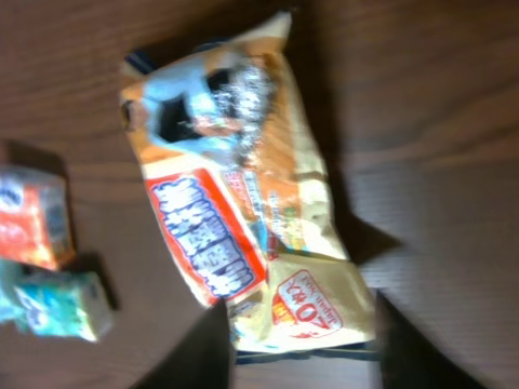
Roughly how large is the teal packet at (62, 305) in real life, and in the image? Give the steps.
True span ~ 7.2 cm
Edge pixels: (22, 305), (108, 307)
Span in pixels = sqrt((108 - 22)**2 + (307 - 305)**2) = 86 px
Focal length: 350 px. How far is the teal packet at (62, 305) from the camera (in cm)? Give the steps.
Depth = focal length * true span / span in pixels = 350 * 7.2 / 86 = 29.3 cm
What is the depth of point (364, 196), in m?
0.22
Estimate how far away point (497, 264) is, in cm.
21.3
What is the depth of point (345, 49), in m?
0.19
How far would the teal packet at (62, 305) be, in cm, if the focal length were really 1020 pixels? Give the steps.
Depth = focal length * true span / span in pixels = 1020 * 7.2 / 86 = 85.4 cm
